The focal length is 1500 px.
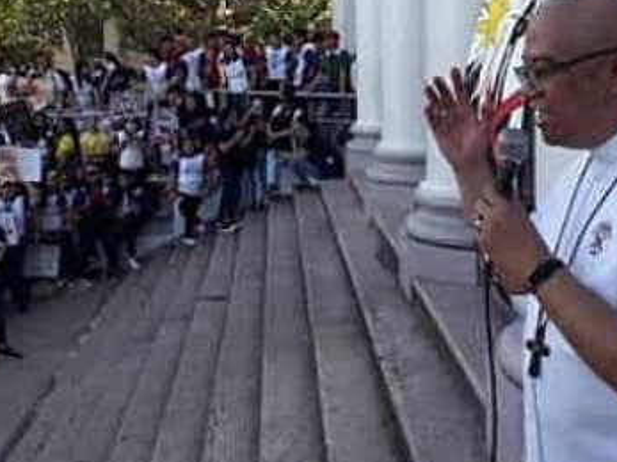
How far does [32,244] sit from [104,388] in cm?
742

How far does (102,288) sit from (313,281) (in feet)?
21.4

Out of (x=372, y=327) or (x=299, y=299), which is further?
(x=299, y=299)

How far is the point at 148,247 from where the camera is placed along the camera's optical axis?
18.9 metres

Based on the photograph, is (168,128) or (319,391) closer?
(319,391)

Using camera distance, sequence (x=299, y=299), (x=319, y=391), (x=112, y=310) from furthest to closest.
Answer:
1. (x=112, y=310)
2. (x=299, y=299)
3. (x=319, y=391)

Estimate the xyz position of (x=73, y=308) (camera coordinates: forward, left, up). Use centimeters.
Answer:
(1631, 253, -83)

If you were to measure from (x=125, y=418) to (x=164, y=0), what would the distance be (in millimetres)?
30240

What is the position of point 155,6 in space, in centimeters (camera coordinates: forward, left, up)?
(3852, 391, 576)

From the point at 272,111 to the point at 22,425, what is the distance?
35.0 feet

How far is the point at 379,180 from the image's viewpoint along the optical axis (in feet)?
38.2

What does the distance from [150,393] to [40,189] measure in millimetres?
9054

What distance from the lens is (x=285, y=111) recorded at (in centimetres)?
1975

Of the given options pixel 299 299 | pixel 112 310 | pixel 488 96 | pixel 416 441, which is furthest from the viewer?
pixel 112 310

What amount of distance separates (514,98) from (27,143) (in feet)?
62.7

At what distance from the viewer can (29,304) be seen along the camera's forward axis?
1717 centimetres

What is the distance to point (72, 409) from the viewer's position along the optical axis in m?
9.97

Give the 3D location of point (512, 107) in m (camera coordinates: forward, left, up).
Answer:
(4.23, -0.58, 0.35)

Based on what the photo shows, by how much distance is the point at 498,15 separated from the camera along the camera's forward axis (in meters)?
5.51

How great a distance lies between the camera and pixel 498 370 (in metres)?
5.44

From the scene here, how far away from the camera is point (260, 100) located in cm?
2100

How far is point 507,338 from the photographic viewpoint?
17.5 ft
